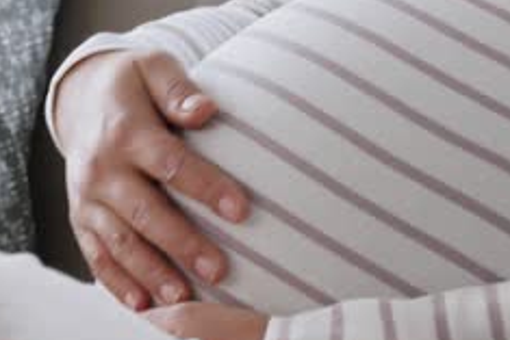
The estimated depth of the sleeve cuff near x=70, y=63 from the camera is 1.67 m.
